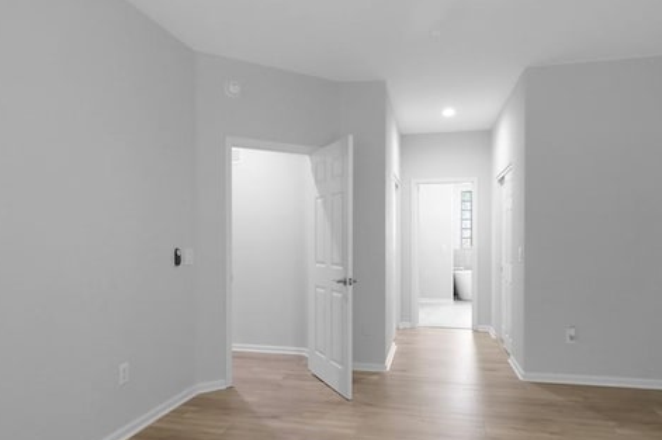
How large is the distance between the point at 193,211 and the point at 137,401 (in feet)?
4.96

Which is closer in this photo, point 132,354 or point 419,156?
point 132,354

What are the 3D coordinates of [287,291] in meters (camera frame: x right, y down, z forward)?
(-0.47, 0.78, 5.48)

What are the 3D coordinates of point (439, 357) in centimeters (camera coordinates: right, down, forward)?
(115, 148, 546)

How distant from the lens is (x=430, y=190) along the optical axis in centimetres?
1030

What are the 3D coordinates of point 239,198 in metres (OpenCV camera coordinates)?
(-1.01, -0.23, 5.63)

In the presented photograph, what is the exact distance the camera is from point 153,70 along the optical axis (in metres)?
3.55

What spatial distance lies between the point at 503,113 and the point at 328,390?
376 cm

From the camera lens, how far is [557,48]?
425cm

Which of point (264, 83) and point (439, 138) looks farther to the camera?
point (439, 138)

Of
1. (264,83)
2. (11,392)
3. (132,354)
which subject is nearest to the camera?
(11,392)

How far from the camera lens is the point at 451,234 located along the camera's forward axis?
1033 centimetres

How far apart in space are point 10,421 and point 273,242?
3497mm

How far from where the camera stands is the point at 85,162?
9.20ft

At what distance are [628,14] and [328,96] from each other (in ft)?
7.99

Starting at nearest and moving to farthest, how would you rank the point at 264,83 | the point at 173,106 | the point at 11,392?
1. the point at 11,392
2. the point at 173,106
3. the point at 264,83

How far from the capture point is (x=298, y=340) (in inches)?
216

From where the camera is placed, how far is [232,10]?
343 cm

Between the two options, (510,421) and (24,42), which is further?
(510,421)

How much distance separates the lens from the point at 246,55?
4.25 meters

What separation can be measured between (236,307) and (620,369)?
3727 millimetres

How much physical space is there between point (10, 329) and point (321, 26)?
2.75m

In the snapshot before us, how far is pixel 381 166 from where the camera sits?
198 inches
